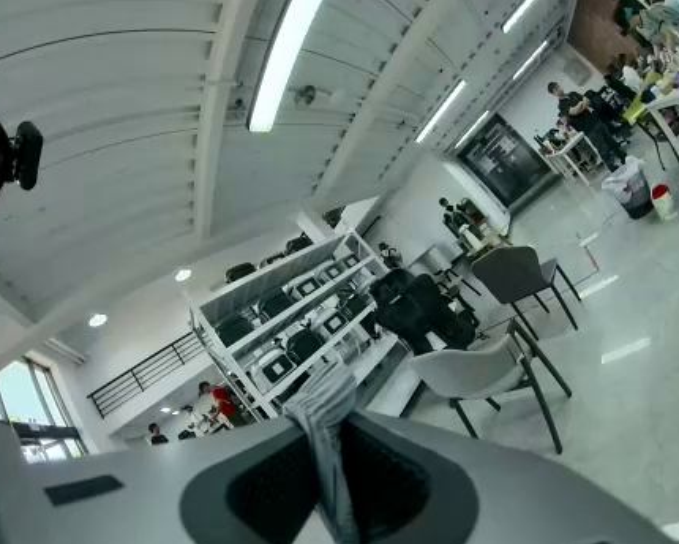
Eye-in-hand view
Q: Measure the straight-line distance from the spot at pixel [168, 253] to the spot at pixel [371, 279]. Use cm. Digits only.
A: 231
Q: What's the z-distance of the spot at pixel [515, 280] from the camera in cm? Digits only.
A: 138
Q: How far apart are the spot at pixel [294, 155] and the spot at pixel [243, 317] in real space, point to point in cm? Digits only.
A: 204
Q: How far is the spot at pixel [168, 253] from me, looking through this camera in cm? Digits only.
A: 221
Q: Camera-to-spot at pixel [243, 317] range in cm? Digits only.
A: 187
